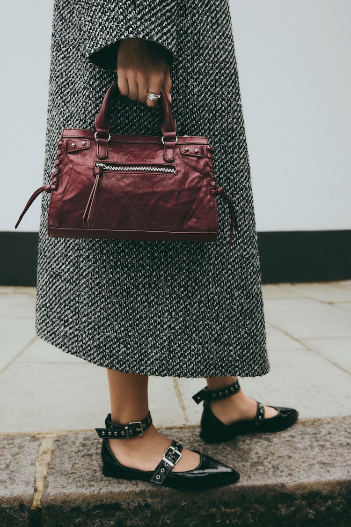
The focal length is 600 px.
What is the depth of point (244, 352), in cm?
114.9
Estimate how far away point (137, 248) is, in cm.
109.4
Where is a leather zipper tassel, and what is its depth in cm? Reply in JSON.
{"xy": [92, 195], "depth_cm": 97.0}
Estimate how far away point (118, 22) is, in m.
0.973
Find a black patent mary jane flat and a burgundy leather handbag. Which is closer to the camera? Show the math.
Black patent mary jane flat: at (168, 460), depth ≈ 116.8 cm
Burgundy leather handbag: at (132, 185), depth ≈ 98.2 cm
Comparison: 98.2 < 116.8
Answer: burgundy leather handbag
